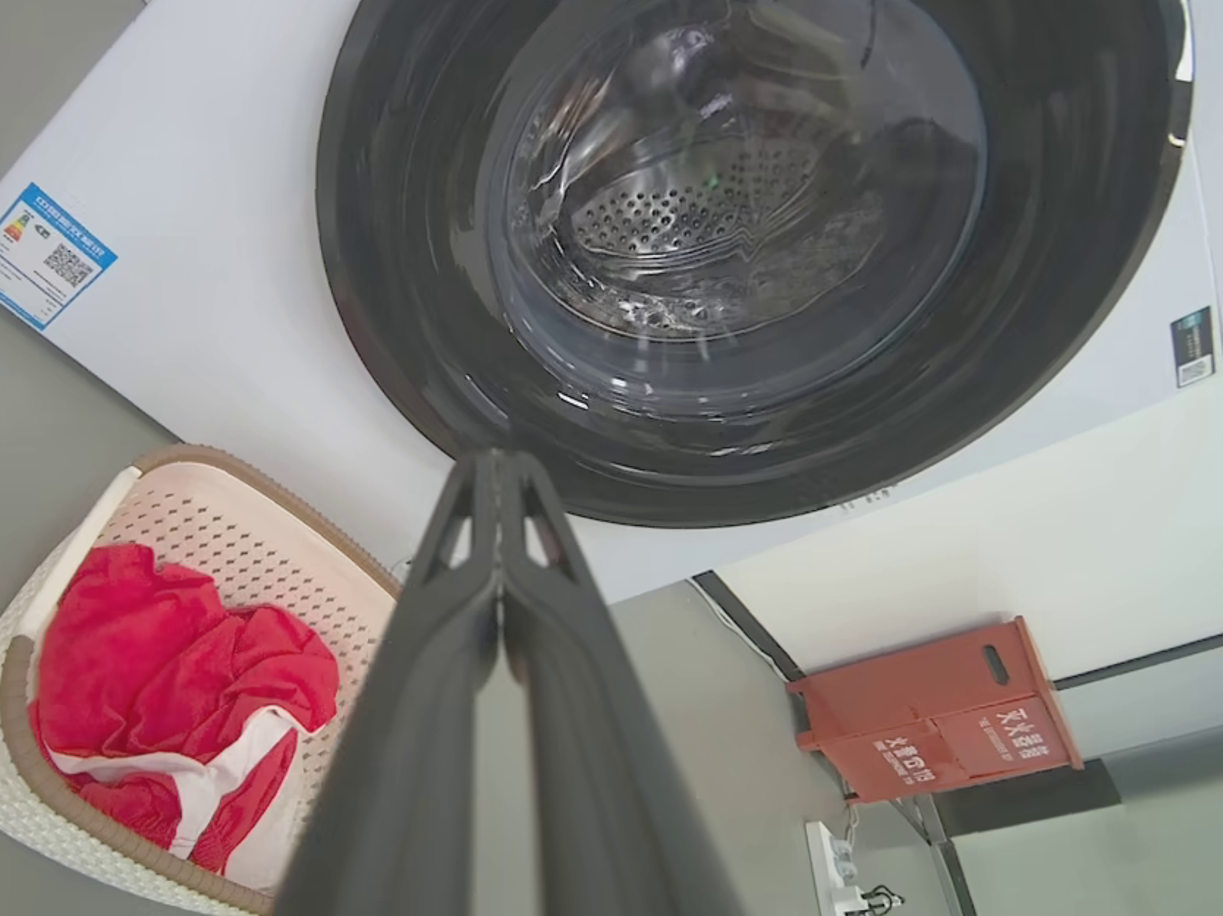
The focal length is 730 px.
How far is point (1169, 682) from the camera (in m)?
1.73
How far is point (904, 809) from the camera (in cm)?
248.5
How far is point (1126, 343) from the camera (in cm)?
52.3
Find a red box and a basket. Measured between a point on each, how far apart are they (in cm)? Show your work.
Red box: pixel (936, 720), depth ~ 169.6 cm
Basket: pixel (186, 503), depth ~ 52.5 cm
Offset in the image plane ~ 141.9 cm
Depth offset = 169.6 - 52.5 = 117.1 cm
Distance = sqrt(offset in the image plane**2 + depth offset**2) = sqrt(141.9**2 + 117.1**2) = 184.0 cm
